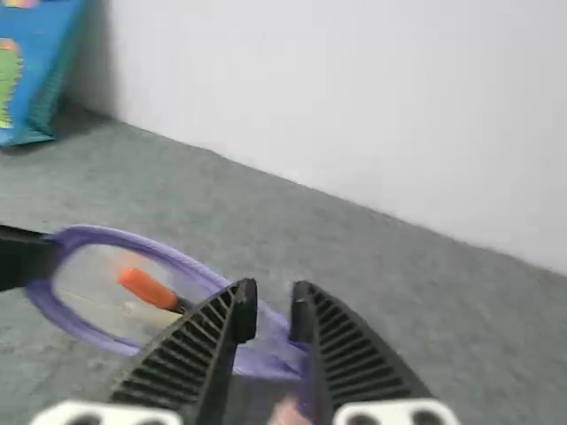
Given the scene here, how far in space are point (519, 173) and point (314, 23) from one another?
27.7 cm

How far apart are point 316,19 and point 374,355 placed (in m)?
0.426

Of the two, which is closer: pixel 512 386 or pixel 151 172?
pixel 512 386

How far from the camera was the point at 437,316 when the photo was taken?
36.9 cm

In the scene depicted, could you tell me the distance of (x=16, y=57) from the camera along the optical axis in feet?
1.714

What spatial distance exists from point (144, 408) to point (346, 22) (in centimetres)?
43.8

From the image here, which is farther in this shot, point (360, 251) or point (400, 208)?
point (400, 208)

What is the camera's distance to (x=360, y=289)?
0.386 m

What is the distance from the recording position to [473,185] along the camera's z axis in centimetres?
50.5

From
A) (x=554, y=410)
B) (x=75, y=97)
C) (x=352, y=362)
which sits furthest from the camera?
(x=75, y=97)

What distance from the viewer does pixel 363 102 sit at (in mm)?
469

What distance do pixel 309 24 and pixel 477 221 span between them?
301 millimetres

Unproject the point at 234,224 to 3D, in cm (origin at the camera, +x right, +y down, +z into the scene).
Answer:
(-6.3, 1.3, 44.1)

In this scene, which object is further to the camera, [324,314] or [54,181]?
[54,181]

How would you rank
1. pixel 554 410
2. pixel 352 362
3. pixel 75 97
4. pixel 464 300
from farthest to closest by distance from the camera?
pixel 75 97 → pixel 464 300 → pixel 554 410 → pixel 352 362

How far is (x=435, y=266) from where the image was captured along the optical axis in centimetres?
41.7

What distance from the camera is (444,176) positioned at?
1.660ft

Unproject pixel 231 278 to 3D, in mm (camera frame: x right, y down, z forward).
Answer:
(-58, 63, 384)

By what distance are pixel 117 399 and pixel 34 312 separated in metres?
0.329

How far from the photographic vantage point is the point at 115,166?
0.507 m

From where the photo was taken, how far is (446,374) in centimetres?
32.8

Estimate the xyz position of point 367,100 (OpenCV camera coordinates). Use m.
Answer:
(0.088, -0.131, 0.465)

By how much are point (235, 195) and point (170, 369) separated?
15.78 inches
